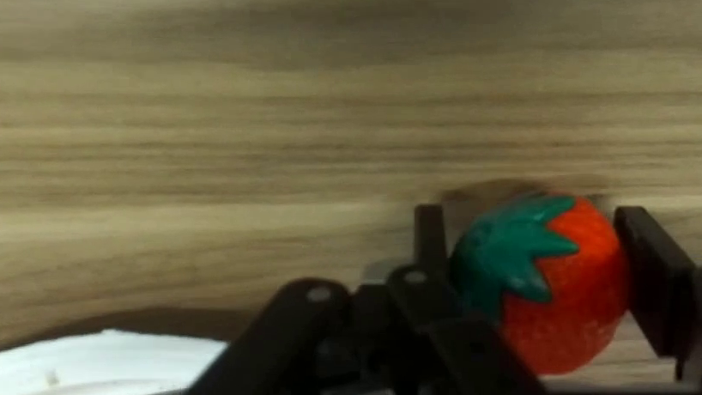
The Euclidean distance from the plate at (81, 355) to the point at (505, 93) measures 0.136 meters.
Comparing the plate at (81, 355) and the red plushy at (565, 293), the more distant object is the plate.
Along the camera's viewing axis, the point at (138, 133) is 0.174 meters out.
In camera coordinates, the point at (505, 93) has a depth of 0.162 meters.
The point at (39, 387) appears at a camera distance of 0.190 meters.
